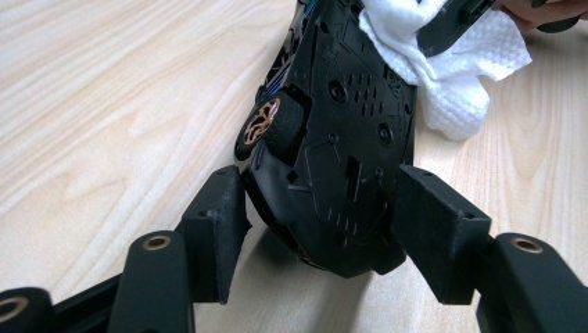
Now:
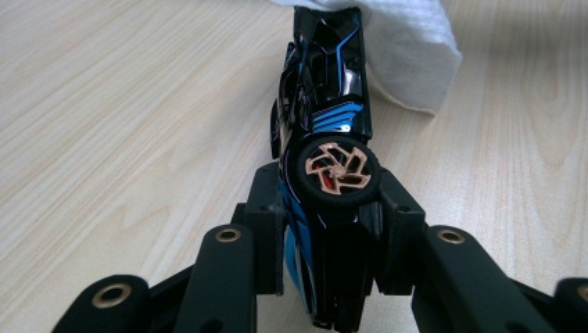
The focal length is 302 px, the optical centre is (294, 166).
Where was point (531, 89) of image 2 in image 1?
[510, 102]
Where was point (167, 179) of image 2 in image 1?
[125, 146]
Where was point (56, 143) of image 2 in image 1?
out of view
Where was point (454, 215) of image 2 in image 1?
hidden
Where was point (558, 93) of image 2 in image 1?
[532, 110]
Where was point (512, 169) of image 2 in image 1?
[489, 178]
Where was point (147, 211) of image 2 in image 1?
[98, 181]
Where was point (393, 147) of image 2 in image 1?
hidden
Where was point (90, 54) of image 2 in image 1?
out of view
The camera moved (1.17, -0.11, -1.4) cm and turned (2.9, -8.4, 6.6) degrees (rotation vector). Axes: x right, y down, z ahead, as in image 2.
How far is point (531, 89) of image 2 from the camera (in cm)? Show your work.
Same point in image 1: (510, 102)
Lens distortion: small
With the camera's turn undone = (510, 102) rotated by (-2.9, 8.4, -6.6) degrees = (572, 81)
Disparity in x = 572 - 531 = 41 px
Pixels from centre = 572 - 294 = 278 px
Depth = (focal length * move right - pixels from centre * move ahead) / disparity = (302 * 1.17 - 278 * (-1.4)) / 41 = (353.34 - (-389.2)) / 41 = 742.54 / 41 = 18.1 cm
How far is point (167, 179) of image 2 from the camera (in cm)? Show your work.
Same point in image 1: (125, 146)
Lens distortion: small
With the camera's turn undone = (125, 146) rotated by (-2.9, 8.4, -6.6) degrees = (179, 178)
Disparity in x = 179 - 167 = 12 px
Pixels from centre = 179 - 294 = -115 px
Depth = (focal length * move right - pixels from centre * move ahead) / disparity = (302 * 1.17 - (-115) * (-1.4)) / 12 = (353.34 - 161) / 12 = 192.34 / 12 = 16.0 cm
